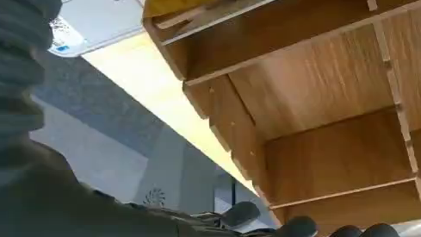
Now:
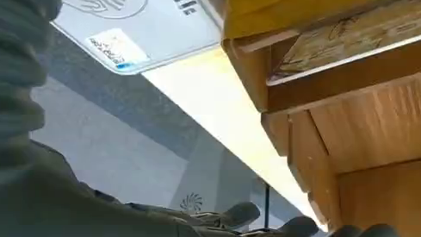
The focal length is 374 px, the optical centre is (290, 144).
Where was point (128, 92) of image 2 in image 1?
[84, 90]
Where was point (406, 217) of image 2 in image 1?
[320, 172]
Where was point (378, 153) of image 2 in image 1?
[297, 120]
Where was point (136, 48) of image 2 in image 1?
[74, 32]
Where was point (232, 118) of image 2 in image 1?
[175, 100]
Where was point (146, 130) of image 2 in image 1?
[106, 130]
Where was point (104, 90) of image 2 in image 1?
[59, 90]
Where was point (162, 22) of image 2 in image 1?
[95, 7]
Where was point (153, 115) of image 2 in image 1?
[112, 114]
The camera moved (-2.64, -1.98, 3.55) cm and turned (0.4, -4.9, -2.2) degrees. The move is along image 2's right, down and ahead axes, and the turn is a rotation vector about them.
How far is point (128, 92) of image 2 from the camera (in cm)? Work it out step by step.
Match in image 1: (84, 90)
Lens distortion: small
Without the rotation = (84, 90) rotated by (-0.4, 4.9, 2.2) degrees = (126, 88)
Disparity in y = 88 - 92 = -4 px, too small to triangulate
Depth by eye ≈ 166.3 cm
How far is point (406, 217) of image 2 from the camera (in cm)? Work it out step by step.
Match in image 1: (320, 172)
Lens distortion: small
Without the rotation = (320, 172) rotated by (-0.4, 4.9, 2.2) degrees = (351, 177)
Disparity in x = 351 - 406 = -55 px
Pixels from centre = 351 - 290 = 61 px
Depth = (focal length * move right - pixels from centre * move ahead) / disparity = (374 * (-2.64) - 61 * 3.55) / (-55) = (-987.36 - 216.55) / (-55) = -1203.91 / (-55) = 21.9 cm
